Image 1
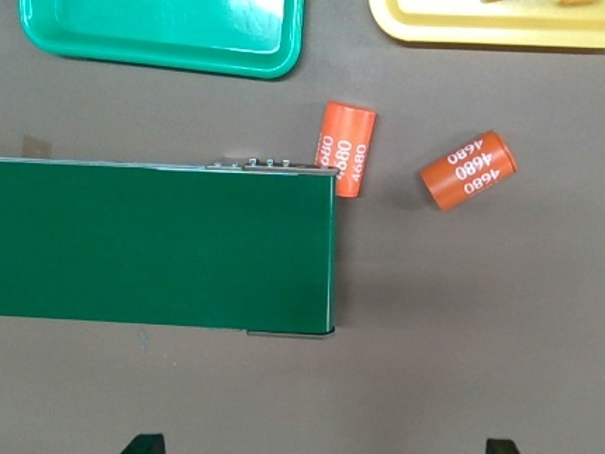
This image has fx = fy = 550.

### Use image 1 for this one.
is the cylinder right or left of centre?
Right

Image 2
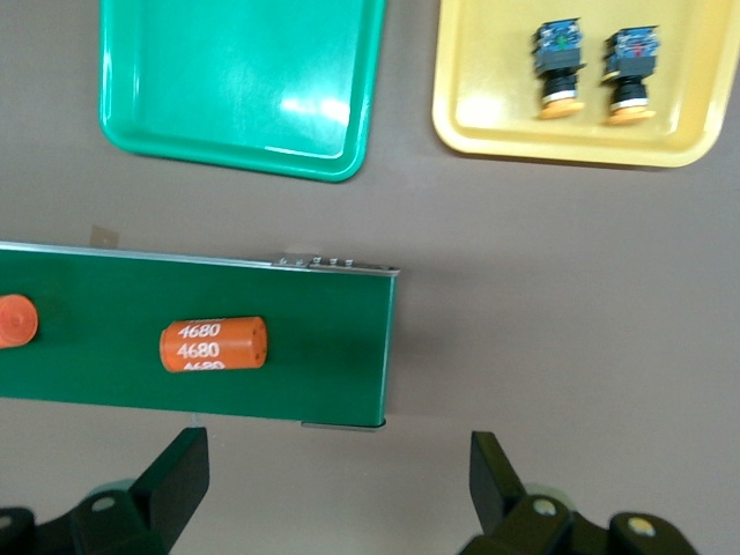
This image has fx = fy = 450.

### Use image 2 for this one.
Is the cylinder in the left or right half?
Left

